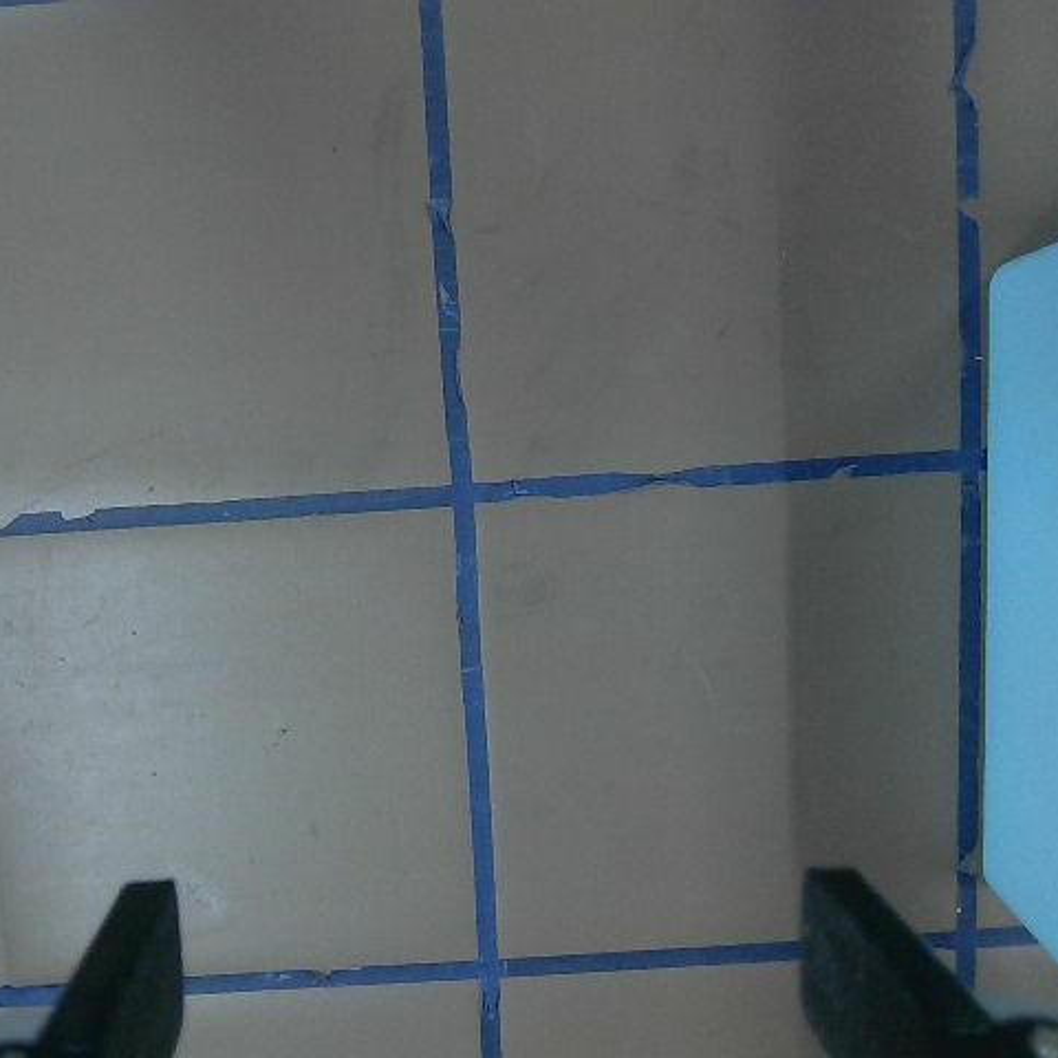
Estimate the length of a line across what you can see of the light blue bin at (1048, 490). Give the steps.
Actual size ≈ 29.9 cm
Opposite edges: (1045, 250), (1045, 946)
Apparent size = 946 - 250 = 696 px
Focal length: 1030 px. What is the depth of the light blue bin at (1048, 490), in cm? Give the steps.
Distance from the camera = focal length * actual size / apparent size = 1030 * 29.9 / 696 = 44.2 cm
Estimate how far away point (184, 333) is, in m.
0.475
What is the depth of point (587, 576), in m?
0.488
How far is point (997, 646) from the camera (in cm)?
47.9
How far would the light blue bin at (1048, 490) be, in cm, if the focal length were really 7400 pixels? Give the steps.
Distance from the camera = focal length * actual size / apparent size = 7400 * 29.9 / 696 = 317.9 cm
